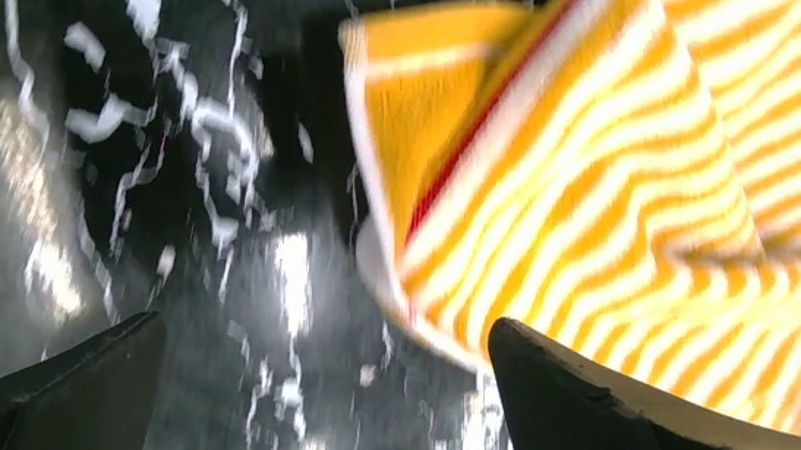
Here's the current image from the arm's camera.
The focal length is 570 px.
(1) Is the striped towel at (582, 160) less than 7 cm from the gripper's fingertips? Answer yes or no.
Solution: No
